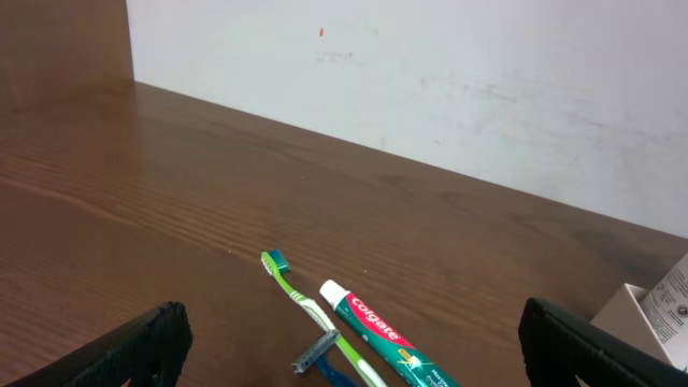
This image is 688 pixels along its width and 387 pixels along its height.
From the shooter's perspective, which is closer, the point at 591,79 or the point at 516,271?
the point at 516,271

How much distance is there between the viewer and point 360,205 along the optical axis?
1.510ft

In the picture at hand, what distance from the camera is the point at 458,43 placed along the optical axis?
0.518 metres

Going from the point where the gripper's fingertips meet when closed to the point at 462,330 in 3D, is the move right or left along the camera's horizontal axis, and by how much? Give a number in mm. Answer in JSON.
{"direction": "right", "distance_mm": 107}

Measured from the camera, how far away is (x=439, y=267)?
0.387m

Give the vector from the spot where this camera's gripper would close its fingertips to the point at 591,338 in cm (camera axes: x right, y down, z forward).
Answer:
(5.0, -0.5, -2.6)

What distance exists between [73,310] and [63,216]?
0.125 metres

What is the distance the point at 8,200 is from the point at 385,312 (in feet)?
1.263

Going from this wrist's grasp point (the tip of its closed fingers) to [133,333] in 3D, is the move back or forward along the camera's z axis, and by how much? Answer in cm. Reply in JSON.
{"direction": "back", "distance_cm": 2.3}

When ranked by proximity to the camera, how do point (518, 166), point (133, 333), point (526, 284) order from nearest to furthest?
point (133, 333)
point (526, 284)
point (518, 166)

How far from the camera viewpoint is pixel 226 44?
1.963ft

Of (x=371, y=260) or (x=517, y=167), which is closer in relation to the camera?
(x=371, y=260)

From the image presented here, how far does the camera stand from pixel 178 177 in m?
0.433

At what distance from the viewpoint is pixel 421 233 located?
43.6 centimetres

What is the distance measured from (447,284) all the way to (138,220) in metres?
0.326

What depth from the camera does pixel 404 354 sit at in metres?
0.264

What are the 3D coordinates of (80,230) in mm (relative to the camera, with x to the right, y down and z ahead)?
(-253, 34, 328)

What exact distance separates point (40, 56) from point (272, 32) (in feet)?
1.121

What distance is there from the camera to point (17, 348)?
230 millimetres

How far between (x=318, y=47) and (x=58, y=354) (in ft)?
1.650

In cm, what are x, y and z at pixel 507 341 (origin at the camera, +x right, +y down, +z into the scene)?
(14.8, 13.5, 31.8)

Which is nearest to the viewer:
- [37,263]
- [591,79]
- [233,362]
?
[233,362]

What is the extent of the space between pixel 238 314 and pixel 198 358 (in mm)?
45

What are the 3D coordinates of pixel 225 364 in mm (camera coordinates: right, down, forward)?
(-87, 122, 248)

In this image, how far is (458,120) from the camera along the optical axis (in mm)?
572

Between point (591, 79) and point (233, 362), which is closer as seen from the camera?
point (233, 362)

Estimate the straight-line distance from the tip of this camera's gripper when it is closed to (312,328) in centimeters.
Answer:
21.0
